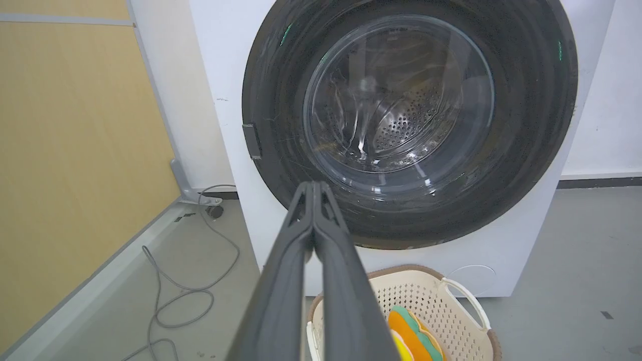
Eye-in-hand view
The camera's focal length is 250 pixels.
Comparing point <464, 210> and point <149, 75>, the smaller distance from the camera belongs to point <464, 210>.
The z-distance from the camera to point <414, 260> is 54.5 cm.
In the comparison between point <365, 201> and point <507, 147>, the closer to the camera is point <507, 147>.
